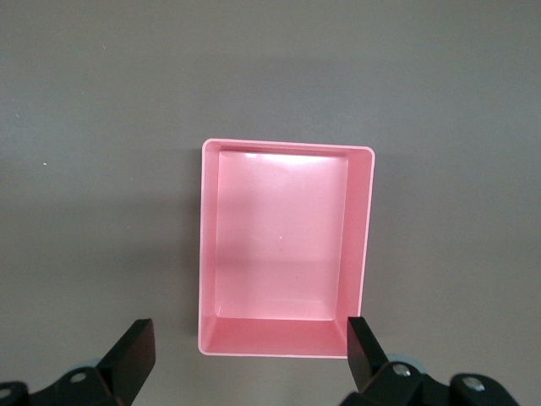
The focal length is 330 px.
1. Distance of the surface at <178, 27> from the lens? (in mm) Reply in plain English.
The surface at <178, 27> is at a depth of 519 mm.
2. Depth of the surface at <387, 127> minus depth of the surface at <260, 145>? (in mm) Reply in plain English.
The surface at <387, 127> is more remote from the camera than the surface at <260, 145> by 78 mm.
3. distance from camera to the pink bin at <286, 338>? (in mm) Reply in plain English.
From the lens, the pink bin at <286, 338> is about 534 mm away.
